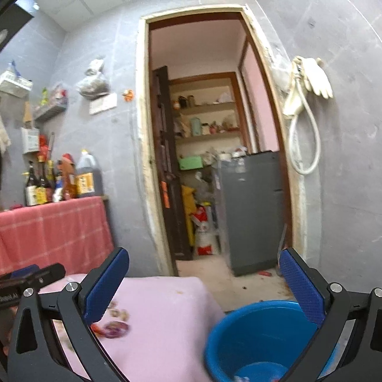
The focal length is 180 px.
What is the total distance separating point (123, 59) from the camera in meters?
0.818

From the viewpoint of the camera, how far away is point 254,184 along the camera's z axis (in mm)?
1162

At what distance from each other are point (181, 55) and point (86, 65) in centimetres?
137.7

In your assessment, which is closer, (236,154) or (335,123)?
(335,123)

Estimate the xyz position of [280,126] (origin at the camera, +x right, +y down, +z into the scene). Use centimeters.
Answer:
(46.1, -34.3, 81.8)

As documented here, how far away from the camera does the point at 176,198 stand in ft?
5.422

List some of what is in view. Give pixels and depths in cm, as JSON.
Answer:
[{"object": "pink table", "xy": [159, 323], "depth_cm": 25.6}]

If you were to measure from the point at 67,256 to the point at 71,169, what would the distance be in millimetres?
471

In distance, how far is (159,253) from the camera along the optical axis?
2.826 feet

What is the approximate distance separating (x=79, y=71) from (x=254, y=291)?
186.5 centimetres

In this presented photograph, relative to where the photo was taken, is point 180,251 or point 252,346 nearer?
point 252,346

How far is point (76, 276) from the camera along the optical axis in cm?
44.2

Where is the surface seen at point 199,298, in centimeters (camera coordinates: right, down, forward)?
(1.5, 23.4, 34.5)

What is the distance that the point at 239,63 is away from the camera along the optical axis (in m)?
1.733

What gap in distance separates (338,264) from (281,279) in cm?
52.4

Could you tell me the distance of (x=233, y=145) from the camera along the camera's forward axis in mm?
2109

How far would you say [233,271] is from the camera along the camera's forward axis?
1212 mm

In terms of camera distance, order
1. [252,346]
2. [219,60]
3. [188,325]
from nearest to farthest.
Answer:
[188,325], [252,346], [219,60]
